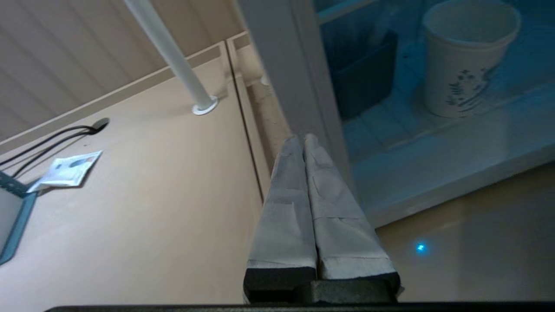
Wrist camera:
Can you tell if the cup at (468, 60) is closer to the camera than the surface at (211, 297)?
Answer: yes
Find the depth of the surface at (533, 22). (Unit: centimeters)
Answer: 35.8 centimeters
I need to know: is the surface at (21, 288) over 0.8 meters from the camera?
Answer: no
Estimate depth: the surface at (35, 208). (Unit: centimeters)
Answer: 55.7 centimeters
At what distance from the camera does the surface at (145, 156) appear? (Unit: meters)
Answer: 0.564 meters
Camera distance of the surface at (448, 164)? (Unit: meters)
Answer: 0.283 meters
